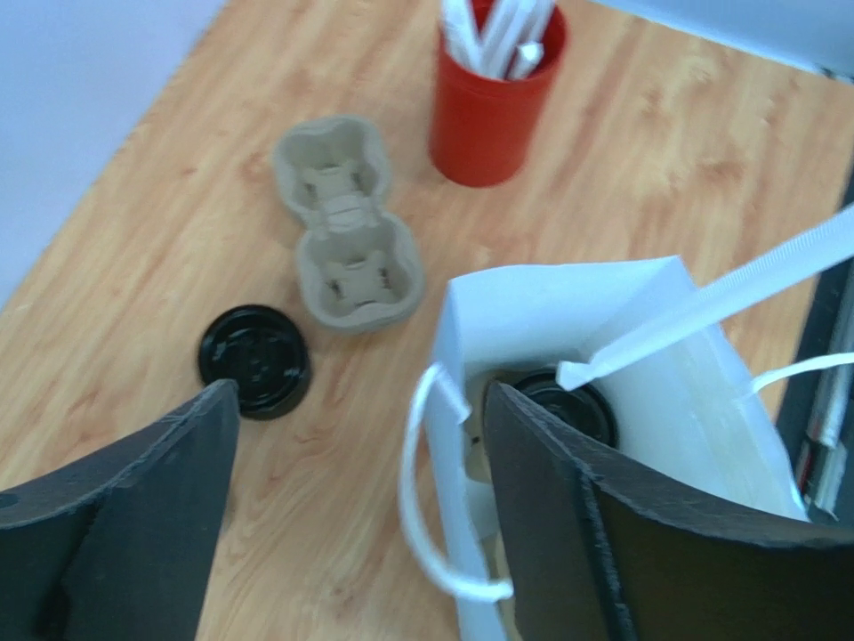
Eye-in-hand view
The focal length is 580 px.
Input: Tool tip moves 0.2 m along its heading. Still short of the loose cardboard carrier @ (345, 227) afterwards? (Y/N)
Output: Y
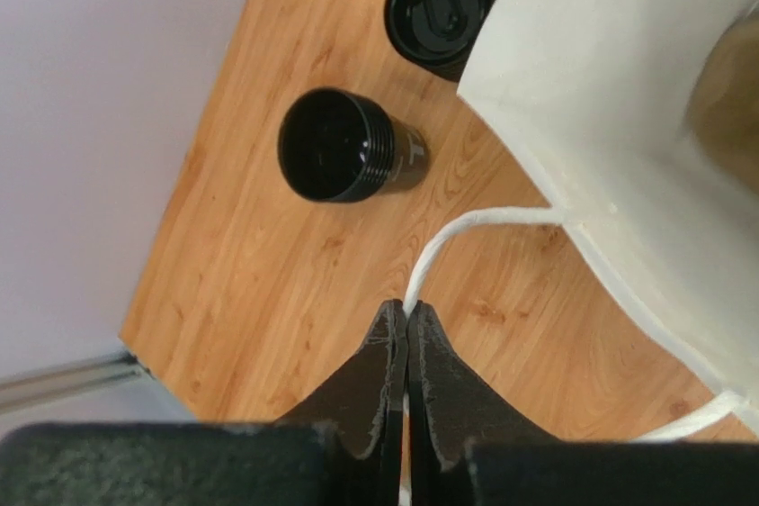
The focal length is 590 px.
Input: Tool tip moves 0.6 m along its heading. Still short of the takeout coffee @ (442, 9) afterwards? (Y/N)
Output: N
